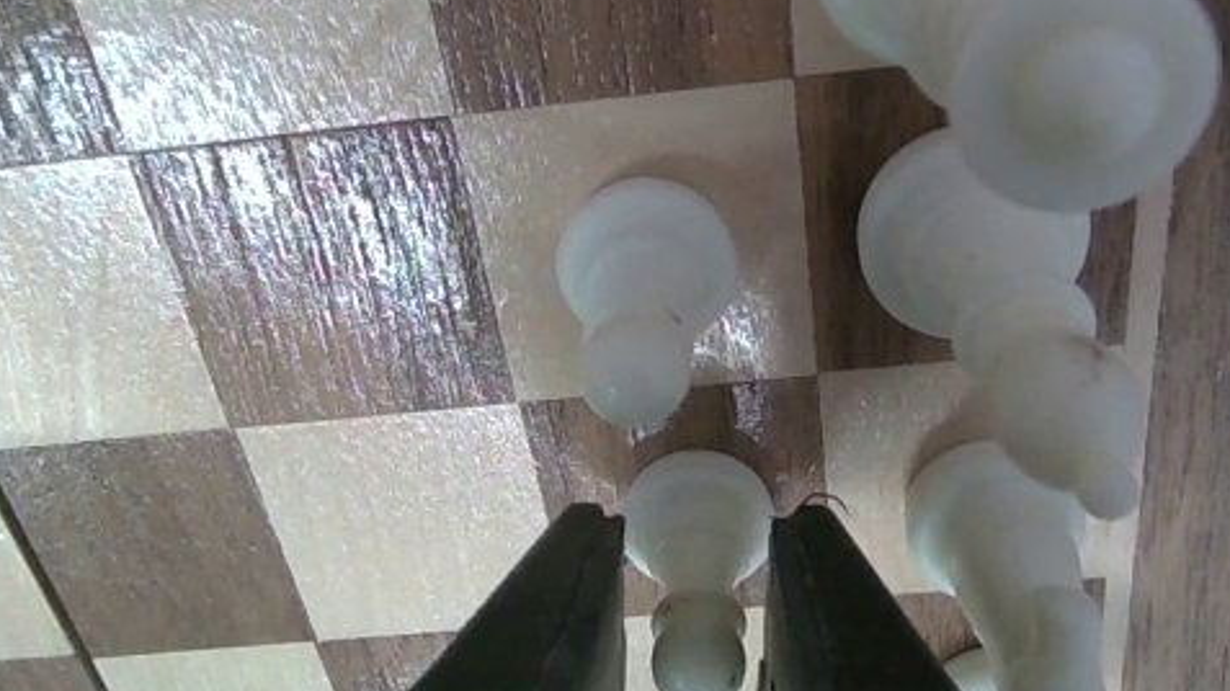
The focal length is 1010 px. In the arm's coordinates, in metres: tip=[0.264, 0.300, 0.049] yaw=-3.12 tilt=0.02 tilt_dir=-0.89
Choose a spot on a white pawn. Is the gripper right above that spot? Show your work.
White pawn: at (970, 269)
Where the gripper would land: (706, 562)
Error right in the picture ≈ 0.021 m
Error up in the picture ≈ 0.033 m
Picture right, in the arm's axes = (cos(yaw), sin(yaw)) = (cos(-3.12), sin(-3.12)) = (-1.000, -0.022)
Picture up, in the arm's axes = (-sin(yaw), cos(yaw)) = (0.022, -1.000)
Move = error right × picture right + error up × picture up = 0.021 × (-1.000, -0.022) + 0.033 × (0.022, -1.000) = (-0.020, -0.033) m
Target = tip + move = (0.264, 0.300) + (-0.020, -0.033) = (0.244, 0.267) m
Distance to move = √((-0.020)² + (-0.033)²) = 0.039 m
Lined up (within 0.02 m)? 0.039 ≥ 0.02, so no
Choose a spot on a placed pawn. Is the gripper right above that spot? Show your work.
Placed pawn: at (645, 256)
Where the gripper would land: (706, 562)
Error right in the picture ≈ -0.005 m
Error up in the picture ≈ 0.030 m
Picture right, in the arm's axes = (cos(yaw), sin(yaw)) = (cos(-3.12), sin(-3.12)) = (-1.000, -0.022)
Picture up, in the arm's axes = (-sin(yaw), cos(yaw)) = (0.022, -1.000)
Move = error right × picture right + error up × picture up = -0.005 × (-1.000, -0.022) + 0.030 × (0.022, -1.000) = (0.006, -0.030) m
Target = tip + move = (0.264, 0.300) + (0.006, -0.030) = (0.270, 0.270) m
Distance to move = √(0.006² + (-0.030)²) = 0.031 m
Lined up (within 0.02 m)? 0.031 ≥ 0.02, so no
